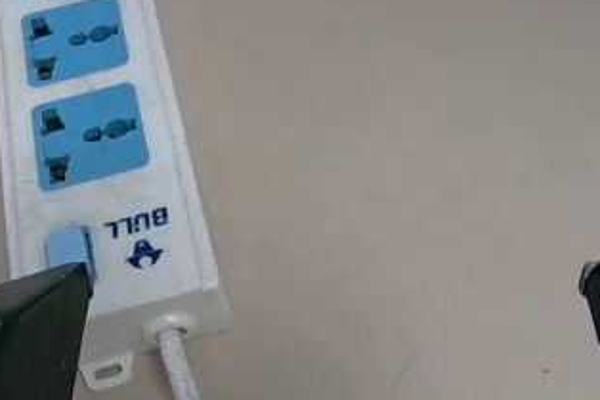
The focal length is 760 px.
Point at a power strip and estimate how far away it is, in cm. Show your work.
Position in the image: (96, 157)
Endpoints: (0, 166), (180, 122)
Span in pixels = √((180 − 0)² + (166 − 122)²) = 185 px
True span ≈ 5.6 cm
Depth = focal length × true span ÷ span in pixels = 760 × 5.6 ÷ 185 = 23.0 cm
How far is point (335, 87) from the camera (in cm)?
27.3
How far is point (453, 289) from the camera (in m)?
0.24
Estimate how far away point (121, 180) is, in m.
0.22
